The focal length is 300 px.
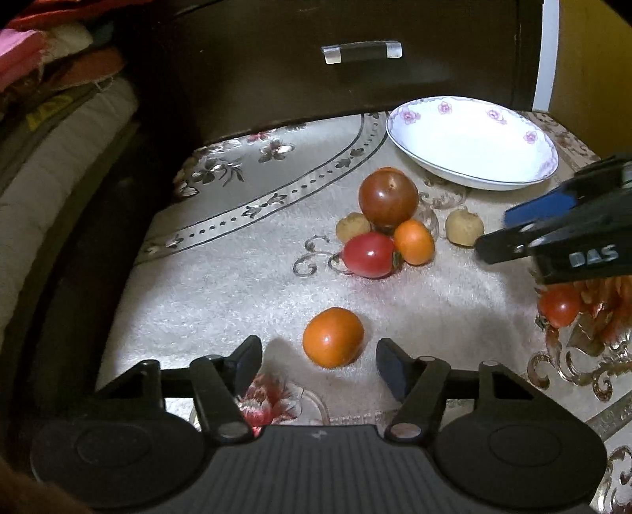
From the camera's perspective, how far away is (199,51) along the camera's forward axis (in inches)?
9.65

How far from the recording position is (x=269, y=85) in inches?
11.62

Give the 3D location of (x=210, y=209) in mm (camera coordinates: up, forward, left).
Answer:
(63, 270, 106)

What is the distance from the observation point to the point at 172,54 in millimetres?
239

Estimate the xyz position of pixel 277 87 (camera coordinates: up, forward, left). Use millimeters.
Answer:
(222, 298, 48)

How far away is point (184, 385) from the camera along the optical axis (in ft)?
0.30

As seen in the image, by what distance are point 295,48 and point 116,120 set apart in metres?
0.22

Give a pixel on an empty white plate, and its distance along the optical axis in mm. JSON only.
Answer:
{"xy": [411, 131], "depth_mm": 277}

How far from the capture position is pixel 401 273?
0.633ft

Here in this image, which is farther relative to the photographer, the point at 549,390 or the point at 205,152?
the point at 205,152

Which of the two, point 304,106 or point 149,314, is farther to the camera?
point 304,106

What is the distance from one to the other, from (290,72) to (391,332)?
0.30 m

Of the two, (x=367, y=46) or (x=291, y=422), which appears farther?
(x=367, y=46)

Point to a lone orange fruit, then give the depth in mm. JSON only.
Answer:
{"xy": [333, 337], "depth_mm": 144}

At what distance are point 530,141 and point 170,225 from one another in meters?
0.39

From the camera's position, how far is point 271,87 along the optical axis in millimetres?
297

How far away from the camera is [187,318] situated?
0.636 feet

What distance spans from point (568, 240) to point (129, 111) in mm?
427

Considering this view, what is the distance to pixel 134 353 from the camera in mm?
179
